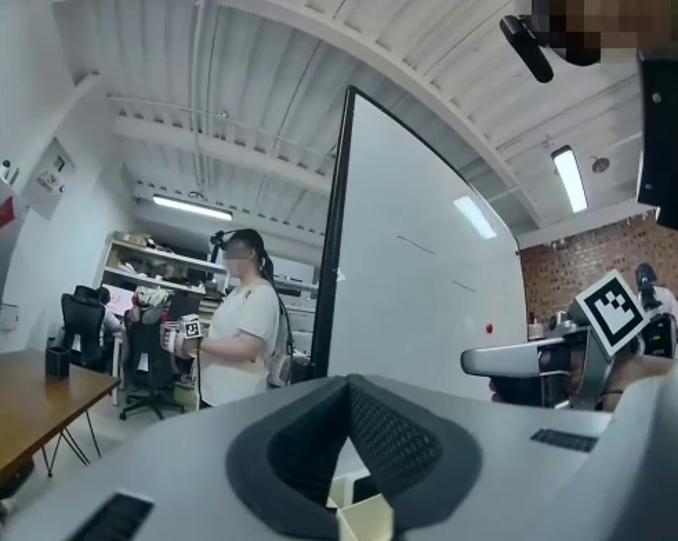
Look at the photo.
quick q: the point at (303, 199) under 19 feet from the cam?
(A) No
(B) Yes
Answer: B
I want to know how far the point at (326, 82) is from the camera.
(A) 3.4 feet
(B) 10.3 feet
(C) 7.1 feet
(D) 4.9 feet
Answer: D
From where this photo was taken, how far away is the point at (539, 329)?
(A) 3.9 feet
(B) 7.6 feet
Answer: B
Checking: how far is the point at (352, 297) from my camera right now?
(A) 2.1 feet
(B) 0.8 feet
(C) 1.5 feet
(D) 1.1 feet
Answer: D
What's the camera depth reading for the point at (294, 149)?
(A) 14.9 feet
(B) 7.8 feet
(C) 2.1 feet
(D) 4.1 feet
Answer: B
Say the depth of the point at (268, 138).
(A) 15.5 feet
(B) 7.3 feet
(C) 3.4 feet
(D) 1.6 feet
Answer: B
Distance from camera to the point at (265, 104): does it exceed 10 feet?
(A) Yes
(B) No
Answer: B
